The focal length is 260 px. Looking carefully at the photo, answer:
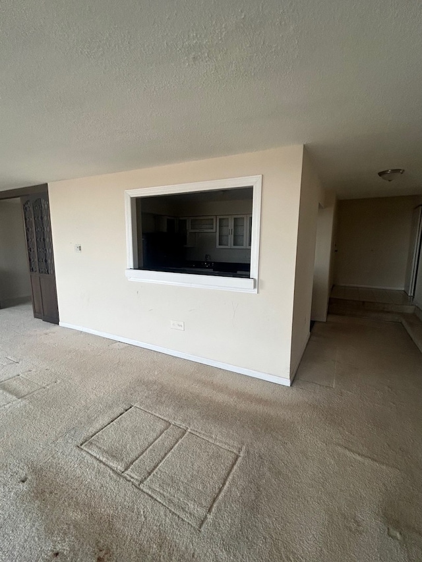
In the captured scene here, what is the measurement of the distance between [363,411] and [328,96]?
2.30m

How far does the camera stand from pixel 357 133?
75.7 inches

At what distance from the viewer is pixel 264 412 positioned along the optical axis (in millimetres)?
2146

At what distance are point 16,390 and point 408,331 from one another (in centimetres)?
492

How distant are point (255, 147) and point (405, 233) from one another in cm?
521

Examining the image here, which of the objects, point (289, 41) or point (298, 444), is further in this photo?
point (298, 444)

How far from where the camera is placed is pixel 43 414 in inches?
82.8

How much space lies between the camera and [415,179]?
340 cm

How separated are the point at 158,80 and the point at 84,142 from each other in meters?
1.20

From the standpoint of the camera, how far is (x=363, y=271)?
619 centimetres

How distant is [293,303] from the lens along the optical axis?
2453 mm

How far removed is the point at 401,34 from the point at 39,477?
2.78 metres

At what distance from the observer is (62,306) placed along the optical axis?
4188 mm

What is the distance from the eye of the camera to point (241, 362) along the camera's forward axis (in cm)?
279

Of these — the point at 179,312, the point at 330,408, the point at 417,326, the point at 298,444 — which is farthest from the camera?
the point at 417,326

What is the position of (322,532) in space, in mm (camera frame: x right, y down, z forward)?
(541, 1217, 1265)

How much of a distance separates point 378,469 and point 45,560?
1.82 meters

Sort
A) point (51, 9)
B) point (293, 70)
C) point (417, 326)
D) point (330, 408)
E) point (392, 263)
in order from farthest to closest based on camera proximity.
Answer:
point (392, 263) → point (417, 326) → point (330, 408) → point (293, 70) → point (51, 9)

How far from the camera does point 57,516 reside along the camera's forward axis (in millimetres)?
1321

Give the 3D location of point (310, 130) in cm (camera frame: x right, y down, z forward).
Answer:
(72, -109, 190)

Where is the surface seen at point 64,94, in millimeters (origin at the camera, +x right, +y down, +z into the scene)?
(-806, -1029, 1440)

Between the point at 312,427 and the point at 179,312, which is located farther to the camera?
the point at 179,312

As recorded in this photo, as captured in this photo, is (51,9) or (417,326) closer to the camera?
(51,9)
